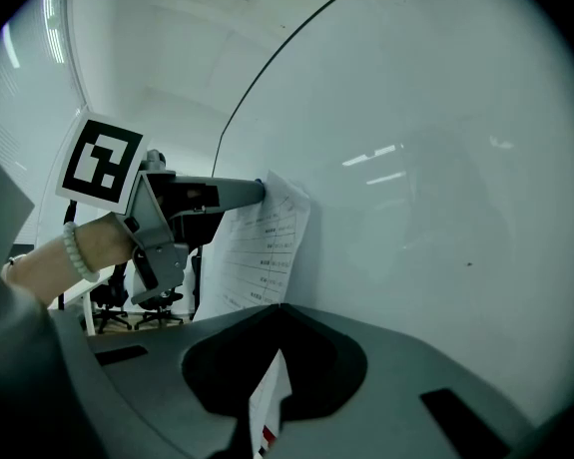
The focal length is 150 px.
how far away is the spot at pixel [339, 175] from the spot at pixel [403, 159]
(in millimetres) Roughly 43 mm.
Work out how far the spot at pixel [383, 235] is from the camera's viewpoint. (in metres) Roughly 0.072 m.
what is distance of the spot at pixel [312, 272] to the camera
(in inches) It's about 4.1 in away.
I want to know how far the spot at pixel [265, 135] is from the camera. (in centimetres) It's 21.3 cm away.
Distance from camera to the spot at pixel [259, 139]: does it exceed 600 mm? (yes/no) No.
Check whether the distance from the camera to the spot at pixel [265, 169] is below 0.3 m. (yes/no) Yes.
